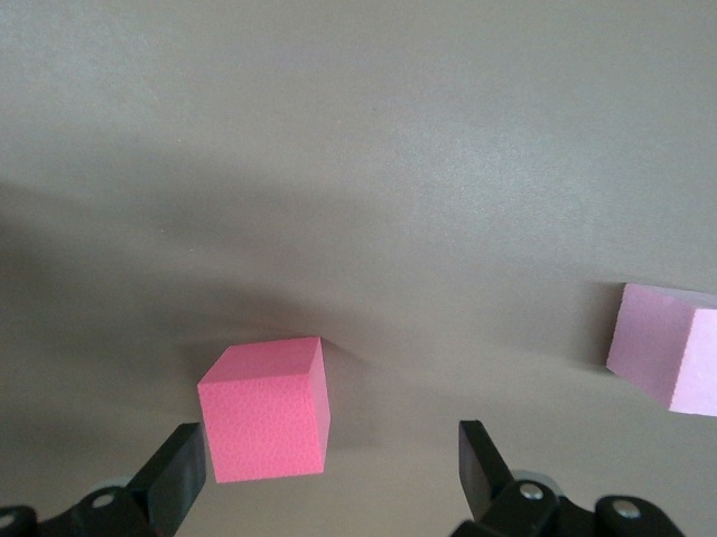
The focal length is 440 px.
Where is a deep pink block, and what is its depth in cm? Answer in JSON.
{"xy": [262, 394], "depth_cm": 22.6}
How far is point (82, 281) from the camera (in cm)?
27.3
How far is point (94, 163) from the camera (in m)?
0.260
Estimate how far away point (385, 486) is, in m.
0.302
